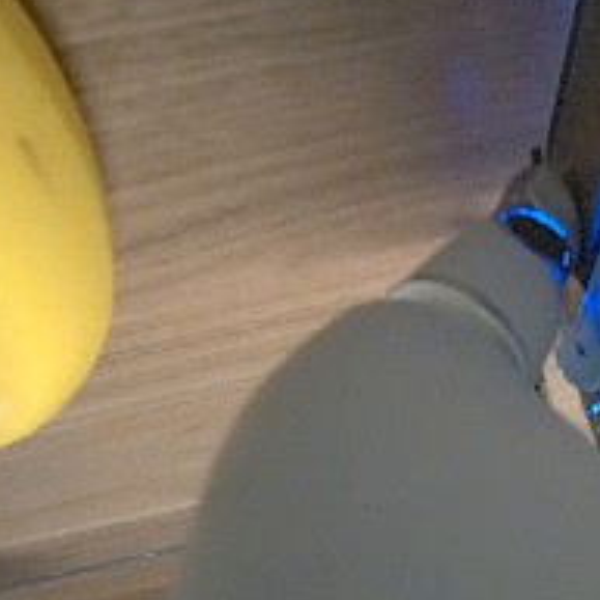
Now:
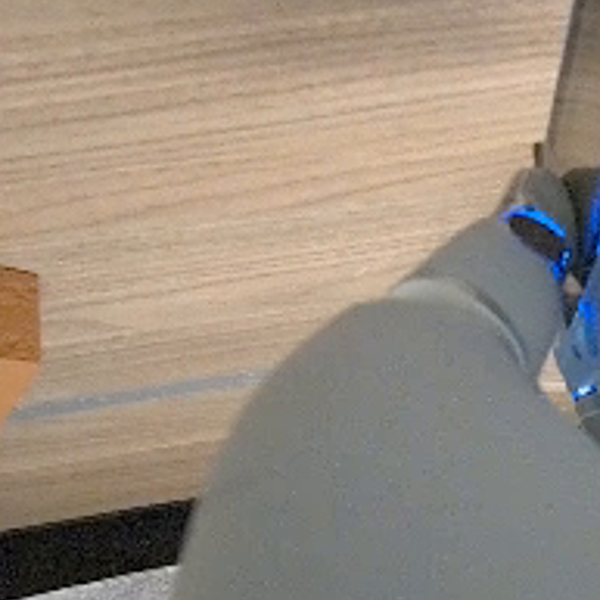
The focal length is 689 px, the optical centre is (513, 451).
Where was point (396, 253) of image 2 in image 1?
out of view
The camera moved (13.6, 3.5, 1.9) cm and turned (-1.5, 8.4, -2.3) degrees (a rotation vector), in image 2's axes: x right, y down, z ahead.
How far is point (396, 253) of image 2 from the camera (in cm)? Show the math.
Same point in image 1: out of view, so can't triangulate
Depth by eye ≈ 33.3 cm
